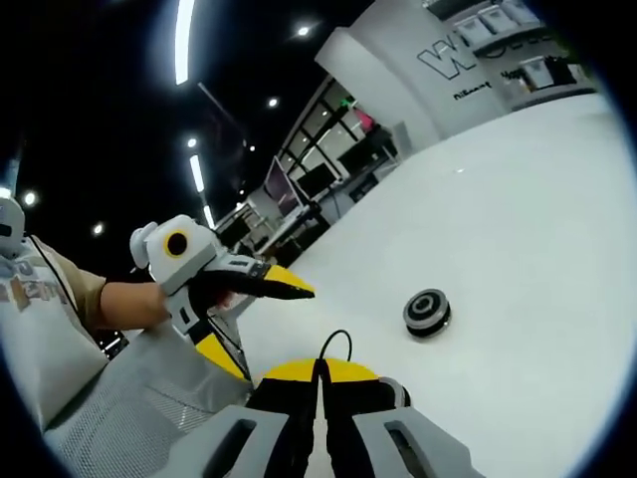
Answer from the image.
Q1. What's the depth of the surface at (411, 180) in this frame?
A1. 22.7 inches

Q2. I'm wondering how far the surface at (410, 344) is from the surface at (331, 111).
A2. 139.1 inches

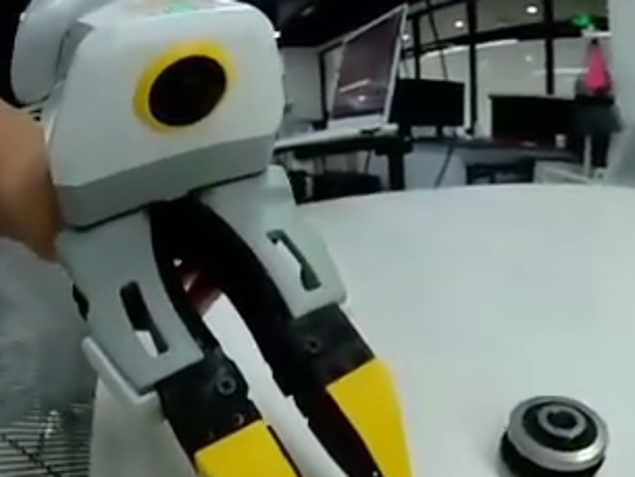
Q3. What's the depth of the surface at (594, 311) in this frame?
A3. 10.5 inches

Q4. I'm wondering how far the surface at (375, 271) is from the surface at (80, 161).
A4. 11.4 inches

